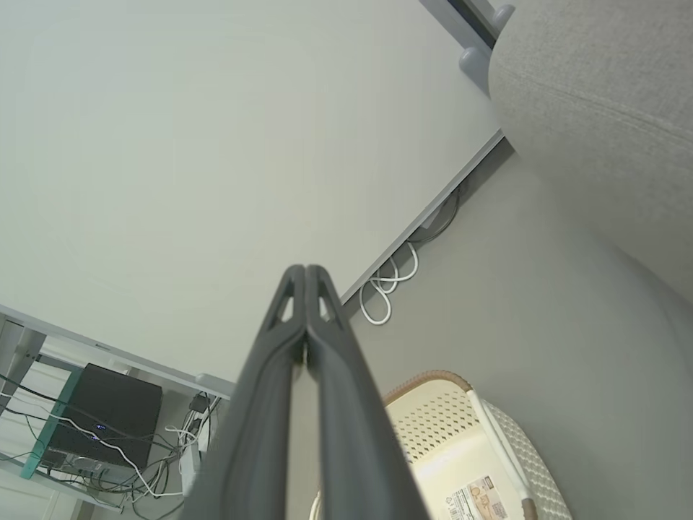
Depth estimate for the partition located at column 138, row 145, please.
0.577 m

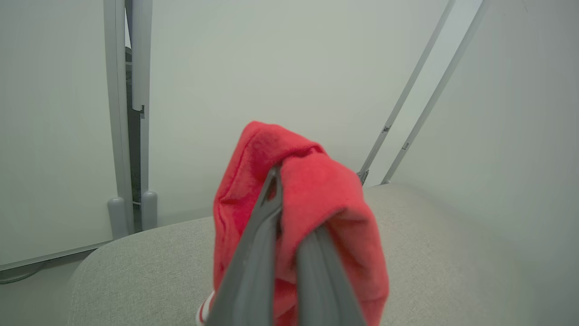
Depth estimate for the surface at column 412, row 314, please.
0.375 m

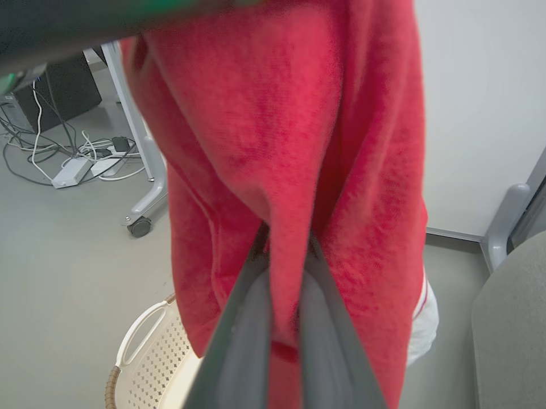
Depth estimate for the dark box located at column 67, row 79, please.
1.588 m

